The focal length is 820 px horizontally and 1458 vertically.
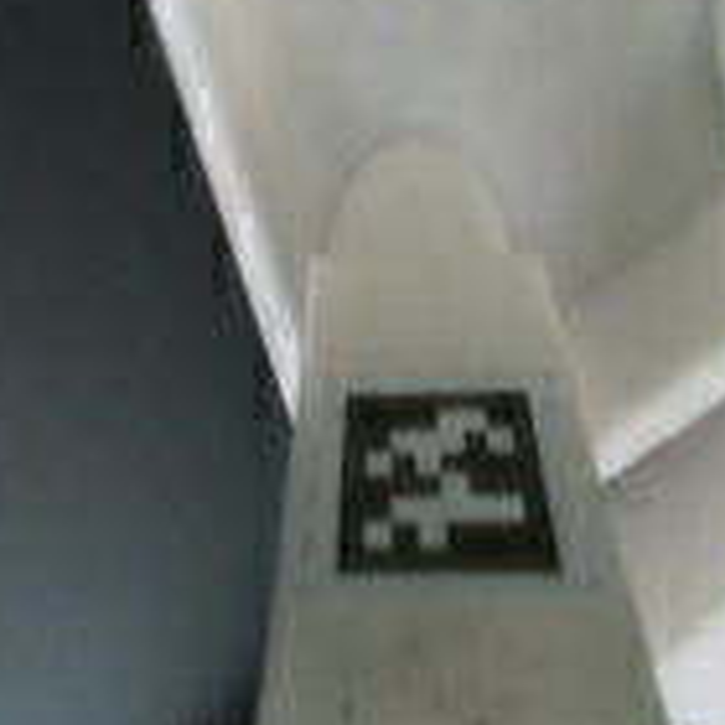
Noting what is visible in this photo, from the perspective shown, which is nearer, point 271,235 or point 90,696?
point 271,235

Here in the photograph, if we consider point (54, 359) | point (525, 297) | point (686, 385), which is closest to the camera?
point (525, 297)

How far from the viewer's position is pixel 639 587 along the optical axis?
5.16 inches

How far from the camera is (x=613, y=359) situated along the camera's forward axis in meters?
0.131

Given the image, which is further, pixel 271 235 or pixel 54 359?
pixel 54 359

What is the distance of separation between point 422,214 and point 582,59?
29mm

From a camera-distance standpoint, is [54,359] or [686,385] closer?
[686,385]

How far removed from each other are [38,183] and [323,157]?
4.7 centimetres

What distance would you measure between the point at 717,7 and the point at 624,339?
0.033 meters

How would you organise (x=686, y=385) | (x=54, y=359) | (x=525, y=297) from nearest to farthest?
(x=525, y=297) < (x=686, y=385) < (x=54, y=359)

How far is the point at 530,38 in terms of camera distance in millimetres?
130

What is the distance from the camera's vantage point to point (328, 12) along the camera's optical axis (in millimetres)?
129

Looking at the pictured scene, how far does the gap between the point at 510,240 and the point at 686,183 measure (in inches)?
1.17

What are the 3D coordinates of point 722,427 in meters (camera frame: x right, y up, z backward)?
(0.061, -0.006, -0.136)

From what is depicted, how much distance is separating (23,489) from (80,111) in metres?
0.043

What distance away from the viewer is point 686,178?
135 millimetres

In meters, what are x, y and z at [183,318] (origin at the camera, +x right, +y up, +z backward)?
(-0.031, 0.004, -0.144)

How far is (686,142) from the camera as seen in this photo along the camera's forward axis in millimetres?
134

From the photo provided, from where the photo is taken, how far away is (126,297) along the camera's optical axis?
14.3 cm

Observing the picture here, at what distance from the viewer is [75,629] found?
160mm

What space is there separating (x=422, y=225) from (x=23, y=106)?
0.066 meters

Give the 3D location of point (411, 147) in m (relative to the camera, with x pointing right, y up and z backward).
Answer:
(0.008, 0.020, -0.134)

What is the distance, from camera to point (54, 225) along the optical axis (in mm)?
140
